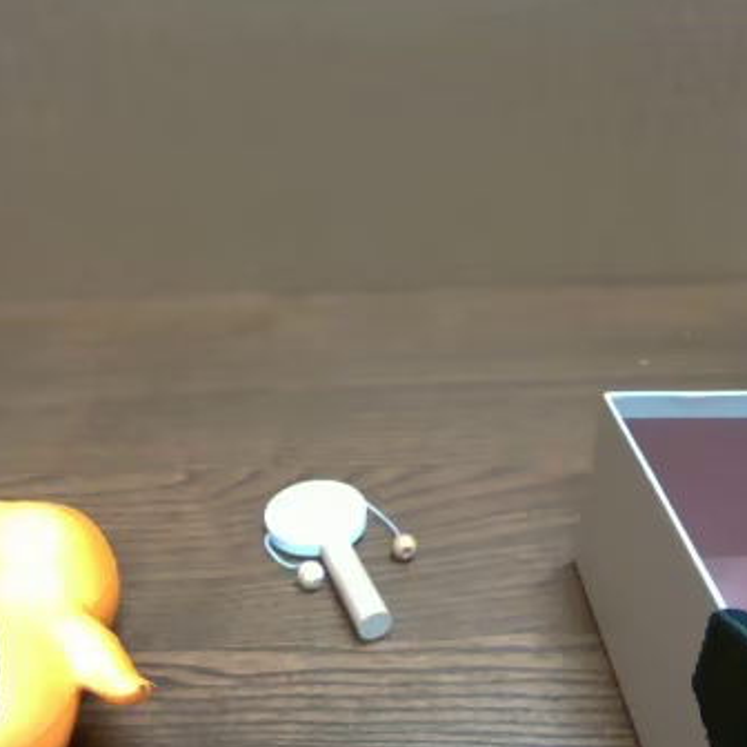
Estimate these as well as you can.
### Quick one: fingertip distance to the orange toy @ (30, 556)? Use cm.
20.8

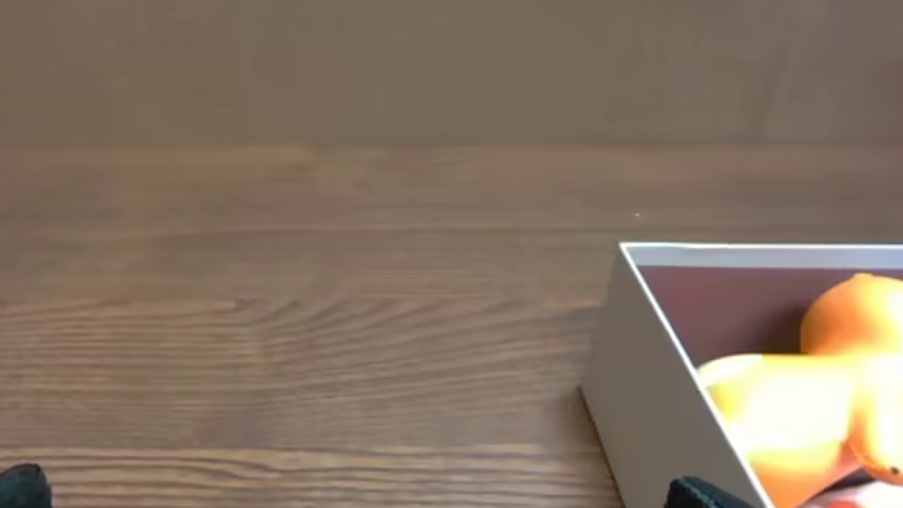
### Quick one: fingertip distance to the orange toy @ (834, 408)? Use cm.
21.4

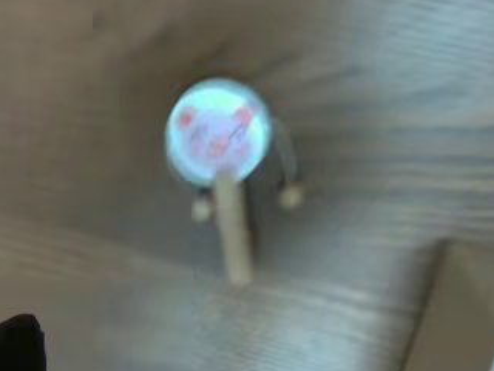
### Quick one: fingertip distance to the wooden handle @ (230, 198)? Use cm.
17.0

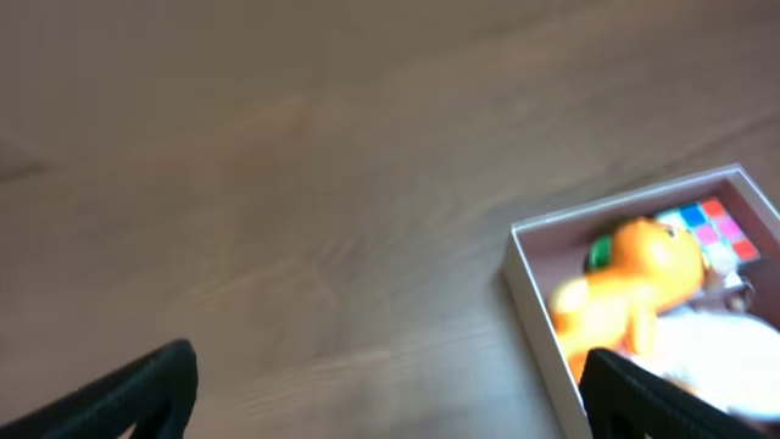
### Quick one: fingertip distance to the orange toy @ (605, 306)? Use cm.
25.8

